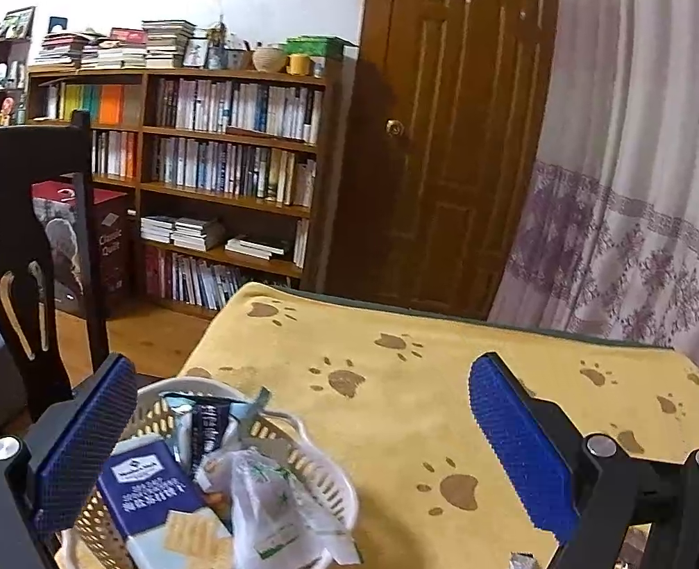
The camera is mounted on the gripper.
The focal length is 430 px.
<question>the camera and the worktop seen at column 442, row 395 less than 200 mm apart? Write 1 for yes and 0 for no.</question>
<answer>0</answer>
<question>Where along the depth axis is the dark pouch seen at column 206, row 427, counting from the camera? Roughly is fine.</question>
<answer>That's 10 in.</answer>
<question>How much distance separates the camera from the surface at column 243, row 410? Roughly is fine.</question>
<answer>Depth: 10 in.</answer>
